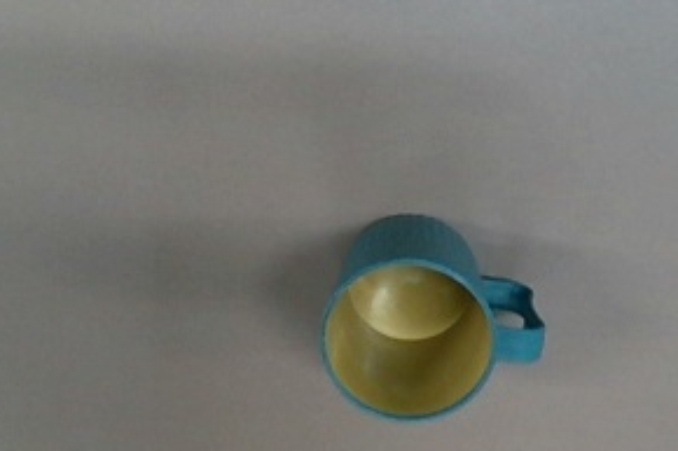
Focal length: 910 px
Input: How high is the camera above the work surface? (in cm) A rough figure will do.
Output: The camera is at 48 centimetres.
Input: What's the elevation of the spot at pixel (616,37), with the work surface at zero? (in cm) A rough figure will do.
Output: Its height is 0 centimetres.
